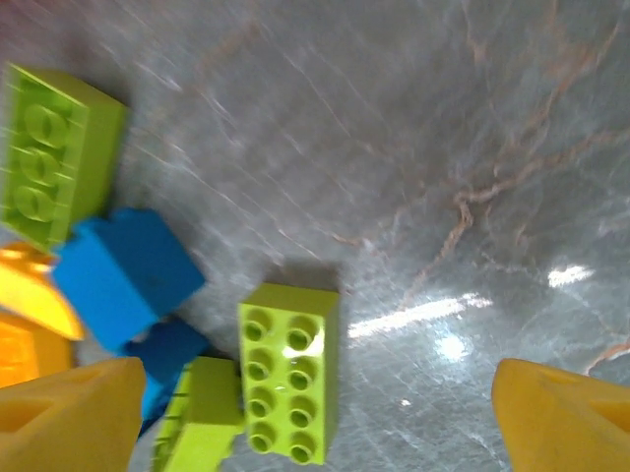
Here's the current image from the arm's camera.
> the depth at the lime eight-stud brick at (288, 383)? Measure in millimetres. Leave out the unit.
135
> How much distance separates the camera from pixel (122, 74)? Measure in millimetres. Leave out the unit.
144
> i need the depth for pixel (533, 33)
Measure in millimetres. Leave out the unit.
103
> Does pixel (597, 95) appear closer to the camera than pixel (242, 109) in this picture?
yes
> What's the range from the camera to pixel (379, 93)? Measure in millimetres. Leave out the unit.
119
